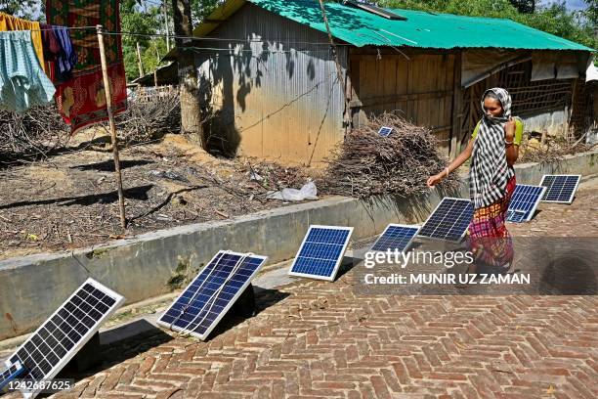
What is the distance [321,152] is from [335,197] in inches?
73.5

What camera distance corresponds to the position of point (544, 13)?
20.4 m

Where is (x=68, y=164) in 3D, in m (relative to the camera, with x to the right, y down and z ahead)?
(-3.80, -0.57, 7.99)

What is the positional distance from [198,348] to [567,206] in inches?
322

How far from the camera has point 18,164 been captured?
794 centimetres

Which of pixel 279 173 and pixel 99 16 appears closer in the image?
pixel 99 16

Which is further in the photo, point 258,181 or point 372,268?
point 258,181

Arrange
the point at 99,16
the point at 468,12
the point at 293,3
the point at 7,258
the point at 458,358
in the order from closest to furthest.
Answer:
the point at 458,358 → the point at 7,258 → the point at 99,16 → the point at 293,3 → the point at 468,12

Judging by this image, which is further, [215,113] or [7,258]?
[215,113]

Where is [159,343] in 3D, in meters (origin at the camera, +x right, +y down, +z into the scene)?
(-1.36, 1.41, 4.73)

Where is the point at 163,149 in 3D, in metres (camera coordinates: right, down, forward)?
(-2.63, -0.98, 9.41)

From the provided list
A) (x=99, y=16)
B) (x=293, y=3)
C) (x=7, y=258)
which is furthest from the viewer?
(x=293, y=3)

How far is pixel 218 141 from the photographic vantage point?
1165cm

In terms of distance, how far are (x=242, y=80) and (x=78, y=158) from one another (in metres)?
3.98

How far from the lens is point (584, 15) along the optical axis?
19.4 metres

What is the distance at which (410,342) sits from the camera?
4.46 meters

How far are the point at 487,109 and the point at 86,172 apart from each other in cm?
592

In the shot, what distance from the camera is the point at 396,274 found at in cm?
634

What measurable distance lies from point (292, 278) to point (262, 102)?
518cm

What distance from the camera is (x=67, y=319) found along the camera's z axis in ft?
14.0

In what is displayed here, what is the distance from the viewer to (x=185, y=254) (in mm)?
5898

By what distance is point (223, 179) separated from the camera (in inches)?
323

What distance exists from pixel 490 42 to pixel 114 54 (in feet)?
28.0
